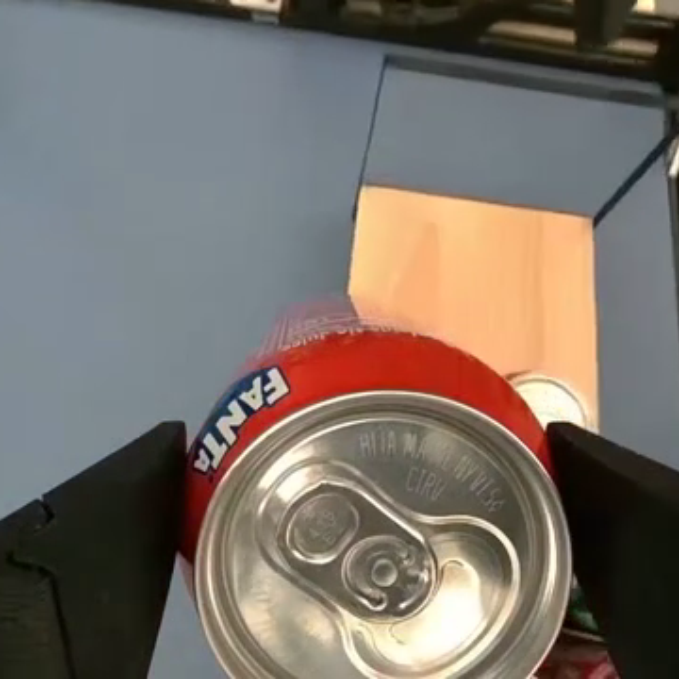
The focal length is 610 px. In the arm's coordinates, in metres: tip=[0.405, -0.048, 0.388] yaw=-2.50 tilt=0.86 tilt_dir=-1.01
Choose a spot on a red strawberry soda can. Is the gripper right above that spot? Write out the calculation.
Red strawberry soda can: pixel (378, 536)
Spot straight below the gripper: (367, 452)
Gap right in the image ≈ -0.001 m
Gap up in the image ≈ -0.016 m
Image right, in the arm's axes = (cos(yaw), sin(yaw)) = (cos(-2.50), sin(-2.50)) = (-0.801, -0.598)
Image up, in the arm's axes = (-sin(yaw), cos(yaw)) = (0.598, -0.801)
Move = gap right · image right + gap up · image up = -0.001 · (-0.801, -0.598) + (-0.016) · (0.598, -0.801) = (-0.009, 0.013) m
New position = tip + move = (0.405, -0.048) + (-0.009, 0.013) = (0.396, -0.035) m
Distance to move = √((-0.009)² + 0.013²) = 0.016 m
Lined up (within 0.02 m)? 0.016 < 0.02, so yes
